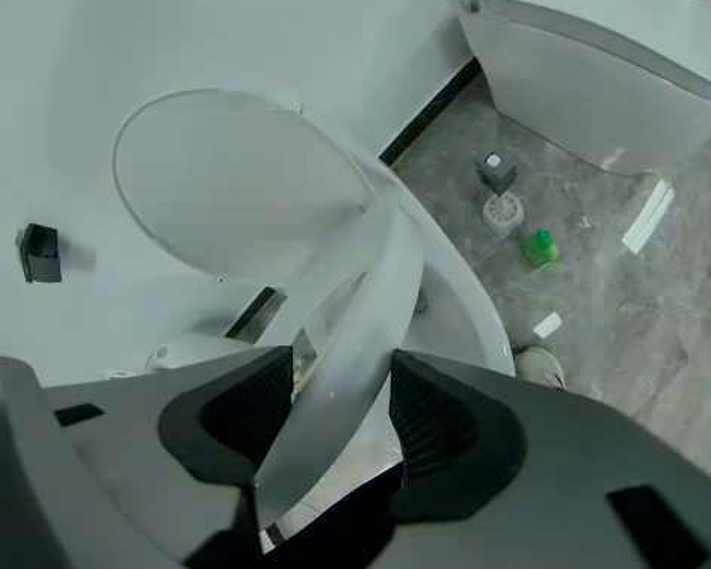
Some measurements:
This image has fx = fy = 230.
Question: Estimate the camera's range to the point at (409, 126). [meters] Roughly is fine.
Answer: approx. 0.71 meters

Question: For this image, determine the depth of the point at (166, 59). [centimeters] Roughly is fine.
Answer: approx. 24 centimeters

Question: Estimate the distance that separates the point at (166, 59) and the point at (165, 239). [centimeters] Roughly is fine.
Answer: approx. 40 centimeters

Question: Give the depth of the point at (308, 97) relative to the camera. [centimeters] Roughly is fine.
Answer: approx. 48 centimeters

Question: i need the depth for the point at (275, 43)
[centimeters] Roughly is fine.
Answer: approx. 32 centimeters

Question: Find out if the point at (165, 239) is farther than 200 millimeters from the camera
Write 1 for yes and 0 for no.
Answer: 1

